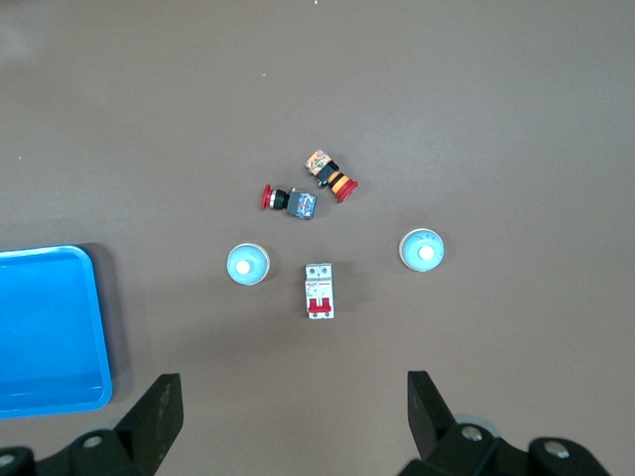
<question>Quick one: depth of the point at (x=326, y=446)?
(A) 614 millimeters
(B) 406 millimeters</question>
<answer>A</answer>
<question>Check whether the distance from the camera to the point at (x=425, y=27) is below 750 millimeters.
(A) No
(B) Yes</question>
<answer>B</answer>
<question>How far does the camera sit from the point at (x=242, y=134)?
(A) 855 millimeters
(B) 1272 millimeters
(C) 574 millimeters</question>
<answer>C</answer>
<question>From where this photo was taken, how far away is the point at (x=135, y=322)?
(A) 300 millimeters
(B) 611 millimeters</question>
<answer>B</answer>
